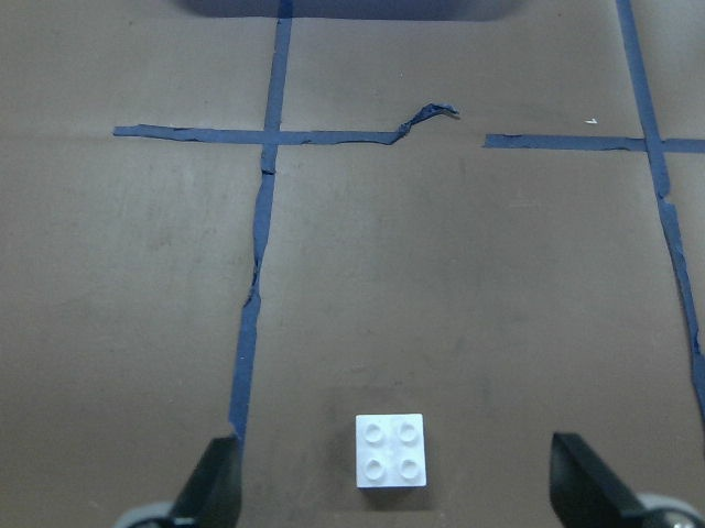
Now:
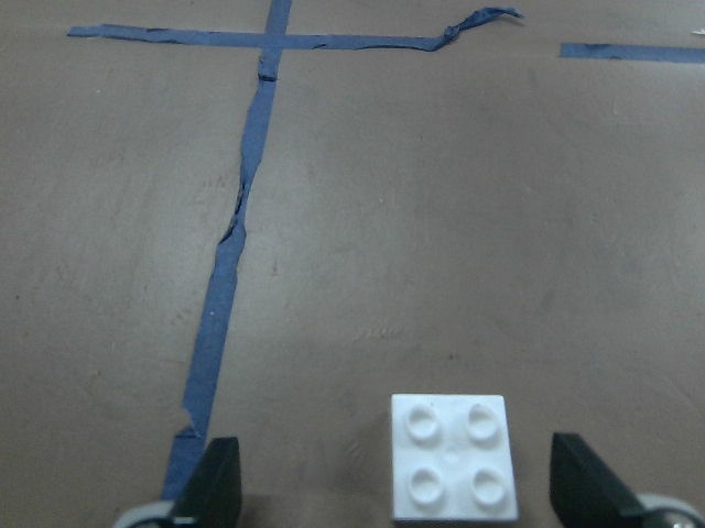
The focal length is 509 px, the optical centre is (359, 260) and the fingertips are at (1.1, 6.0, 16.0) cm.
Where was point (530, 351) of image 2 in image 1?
[445, 379]
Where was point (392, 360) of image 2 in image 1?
[358, 387]
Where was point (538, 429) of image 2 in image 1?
[447, 428]
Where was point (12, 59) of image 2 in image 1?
[75, 157]
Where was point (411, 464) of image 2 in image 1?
[367, 456]
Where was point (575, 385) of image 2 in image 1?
[472, 402]
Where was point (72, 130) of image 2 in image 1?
[129, 219]
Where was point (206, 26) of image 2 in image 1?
[219, 125]
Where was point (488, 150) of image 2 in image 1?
[427, 229]
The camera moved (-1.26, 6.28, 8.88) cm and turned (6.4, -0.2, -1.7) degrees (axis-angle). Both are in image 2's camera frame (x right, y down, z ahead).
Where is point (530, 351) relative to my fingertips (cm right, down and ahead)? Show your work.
In image 1: (445, 379)
Lens distortion: small
Corrected for the turn = (445, 379) rotated by (-6.4, 0.2, 1.7) degrees = (445, 444)
Shift in y = 444 − 351 = 93 px
Pixels from centre = 444 − 260 = 184 px
Depth = (focal length × move down − pixels from centre × move ahead) / shift = (509 × 6.28 − 184 × 8.88) / 93 = (3196.52 − 1633.92) / 93 = 1562.6 / 93 = 16.8 cm
Right of the camera = (x − centre x) × depth / focal length = (530 − 359) × 16.8 / 509 = 5.6 cm
Down from the camera = (y − centre y) × depth / focal length = (351 − 260) × 16.8 / 509 = 3.0 cm
Offset = (right, down, depth) − fingertips = (5.6, 3.0, 16.8) − (1.1, 6.0, 16.0) = (4.5, -3.0, 0.8) cm
Would the fingertips close on that exact spot? no
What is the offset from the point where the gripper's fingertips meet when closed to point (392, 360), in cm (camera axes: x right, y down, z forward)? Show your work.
In image 1: (358, 387)
Lens distortion: small
Corrected for the turn = (358, 387) rotated by (-6.4, 0.2, 1.7) degrees = (355, 449)
Shift in y = 449 − 360 = 89 px
Pixels from centre = 449 − 260 = 189 px
Depth = (focal length × move down − pixels from centre × move ahead) / shift = (509 × 6.28 − 189 × 8.88) / 89 = (3196.52 − 1678.32) / 89 = 1518.2 / 89 = 17.1 cm
Right of the camera = (x − centre x) × depth / focal length = (392 − 359) × 17.1 / 509 = 1.1 cm
Down from the camera = (y − centre y) × depth / focal length = (360 − 260) × 17.1 / 509 = 3.4 cm
Offset = (right, down, depth) − fingertips = (1.1, 3.4, 17.1) − (1.1, 6.0, 16.0) = (0.0, -2.6, 1.1) cm
Would the fingertips close on that exact spot? no
